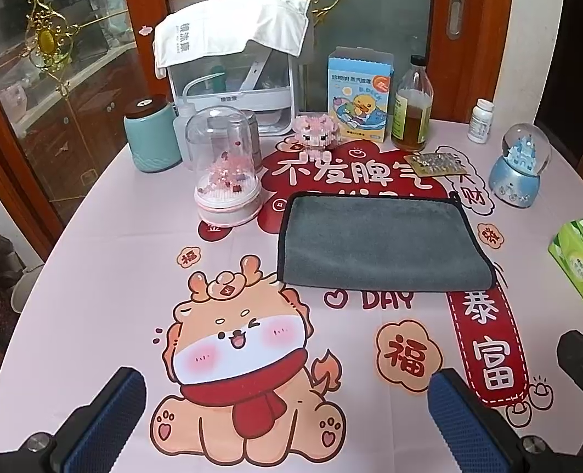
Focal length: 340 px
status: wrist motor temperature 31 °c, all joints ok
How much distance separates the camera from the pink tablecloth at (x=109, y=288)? 44 cm.
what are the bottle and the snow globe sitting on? a pink table cover with cartoon prints
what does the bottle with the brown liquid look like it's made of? clear glass or plastic
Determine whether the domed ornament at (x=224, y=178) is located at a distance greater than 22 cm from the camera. Yes.
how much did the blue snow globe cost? i can't tell its price from a photo.
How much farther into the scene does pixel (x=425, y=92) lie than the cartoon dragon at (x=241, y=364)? 21 cm.
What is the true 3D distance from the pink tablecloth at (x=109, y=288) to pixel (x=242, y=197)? 24 cm.
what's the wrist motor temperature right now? the wrist motor is at 31 °c.
